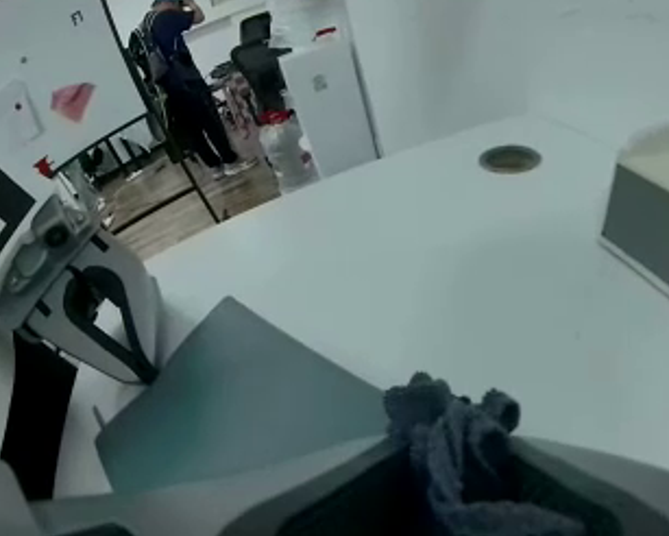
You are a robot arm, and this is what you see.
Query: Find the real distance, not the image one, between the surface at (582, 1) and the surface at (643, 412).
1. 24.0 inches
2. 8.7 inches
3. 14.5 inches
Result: 3
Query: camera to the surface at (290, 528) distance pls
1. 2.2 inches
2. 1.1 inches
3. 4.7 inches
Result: 1
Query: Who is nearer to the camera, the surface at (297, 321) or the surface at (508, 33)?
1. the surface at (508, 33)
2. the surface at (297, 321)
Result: 2
